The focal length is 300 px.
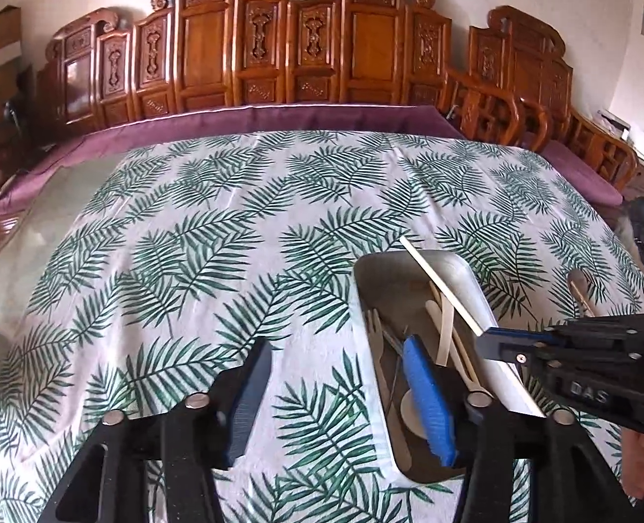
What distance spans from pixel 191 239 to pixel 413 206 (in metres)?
0.32

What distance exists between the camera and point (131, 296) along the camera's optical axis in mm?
306

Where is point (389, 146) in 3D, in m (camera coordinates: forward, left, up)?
(0.585, -0.138, 0.239)

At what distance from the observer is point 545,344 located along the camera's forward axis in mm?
140

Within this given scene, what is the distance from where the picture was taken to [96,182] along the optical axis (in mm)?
494

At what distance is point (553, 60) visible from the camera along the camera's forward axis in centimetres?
95.7

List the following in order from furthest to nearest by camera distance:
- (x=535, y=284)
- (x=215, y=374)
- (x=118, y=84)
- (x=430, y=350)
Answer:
1. (x=118, y=84)
2. (x=535, y=284)
3. (x=430, y=350)
4. (x=215, y=374)

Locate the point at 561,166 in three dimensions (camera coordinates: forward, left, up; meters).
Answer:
(0.849, -0.914, 0.373)

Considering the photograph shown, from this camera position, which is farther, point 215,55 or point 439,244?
point 215,55

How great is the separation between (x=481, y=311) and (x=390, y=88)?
3.866 feet

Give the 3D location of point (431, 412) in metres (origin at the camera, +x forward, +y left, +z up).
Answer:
(0.076, -0.031, -0.044)

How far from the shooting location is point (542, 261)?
0.37m

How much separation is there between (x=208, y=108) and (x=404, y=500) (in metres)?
1.38

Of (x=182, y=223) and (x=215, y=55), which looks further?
(x=215, y=55)

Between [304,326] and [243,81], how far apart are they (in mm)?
1168

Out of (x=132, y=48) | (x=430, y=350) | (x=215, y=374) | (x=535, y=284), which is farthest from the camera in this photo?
(x=132, y=48)

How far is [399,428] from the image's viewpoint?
0.21 meters

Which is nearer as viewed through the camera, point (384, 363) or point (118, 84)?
point (384, 363)

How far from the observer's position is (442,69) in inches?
41.61

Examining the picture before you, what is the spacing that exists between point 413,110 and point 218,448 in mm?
1304

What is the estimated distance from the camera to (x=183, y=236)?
0.38 m

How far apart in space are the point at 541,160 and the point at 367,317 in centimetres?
76.3

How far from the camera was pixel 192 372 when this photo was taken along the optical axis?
251 mm
